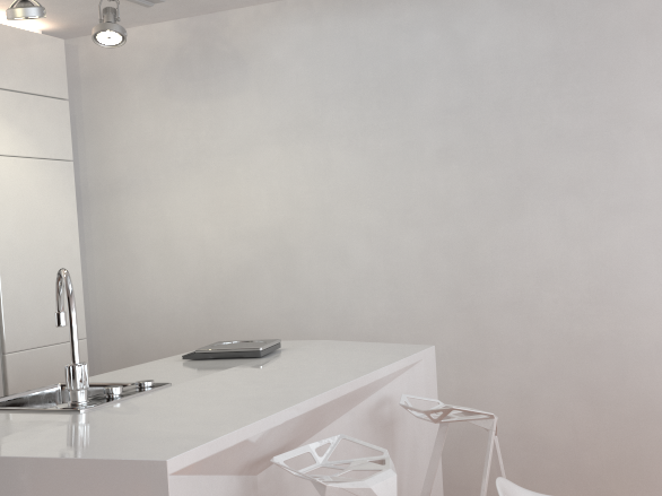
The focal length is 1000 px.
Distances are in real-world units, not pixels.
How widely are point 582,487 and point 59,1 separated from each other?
322cm

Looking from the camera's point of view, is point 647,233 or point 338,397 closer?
point 338,397

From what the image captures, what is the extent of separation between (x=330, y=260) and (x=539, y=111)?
119cm

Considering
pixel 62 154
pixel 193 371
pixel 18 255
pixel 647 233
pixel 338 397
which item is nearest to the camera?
pixel 338 397

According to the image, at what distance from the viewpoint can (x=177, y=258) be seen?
517 centimetres

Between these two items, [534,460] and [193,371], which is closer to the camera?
[193,371]

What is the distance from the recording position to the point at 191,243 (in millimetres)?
5141

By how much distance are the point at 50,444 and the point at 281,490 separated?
2.81 ft

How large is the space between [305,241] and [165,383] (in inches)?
72.2

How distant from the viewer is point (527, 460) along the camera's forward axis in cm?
453

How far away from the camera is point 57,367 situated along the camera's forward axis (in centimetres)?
485

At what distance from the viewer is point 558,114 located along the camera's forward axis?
4.44 metres

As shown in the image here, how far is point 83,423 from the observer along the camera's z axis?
2581 mm

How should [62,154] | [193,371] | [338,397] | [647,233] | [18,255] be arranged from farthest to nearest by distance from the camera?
1. [62,154]
2. [18,255]
3. [647,233]
4. [193,371]
5. [338,397]

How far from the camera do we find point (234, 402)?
2876 millimetres

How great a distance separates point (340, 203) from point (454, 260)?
62cm

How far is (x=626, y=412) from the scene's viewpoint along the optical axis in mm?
4369

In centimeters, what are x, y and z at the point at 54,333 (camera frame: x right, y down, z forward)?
(-136, 42, 486)

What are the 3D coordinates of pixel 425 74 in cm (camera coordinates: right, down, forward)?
(43, -79, 466)

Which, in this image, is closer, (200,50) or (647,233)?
(647,233)

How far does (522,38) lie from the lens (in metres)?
4.49

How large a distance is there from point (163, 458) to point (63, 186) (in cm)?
306

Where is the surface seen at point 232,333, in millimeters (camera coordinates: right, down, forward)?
(-504, 437, 5069)
